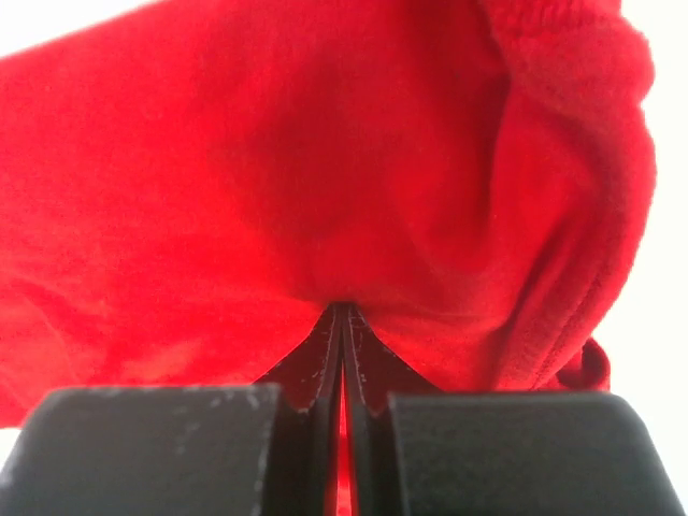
<question>For this image, determine the depth of the surface at (198, 317). Answer in centimetres.</question>
<answer>approximately 15.3cm</answer>
<question>Camera-wise, the surface at (151, 23) or the surface at (102, 339), which is closer?</question>
<answer>the surface at (151, 23)</answer>
<question>Could you work out the distance between the surface at (151, 23) and the surface at (414, 129)? Answer in centimetres.</question>
<answer>approximately 6.8cm</answer>
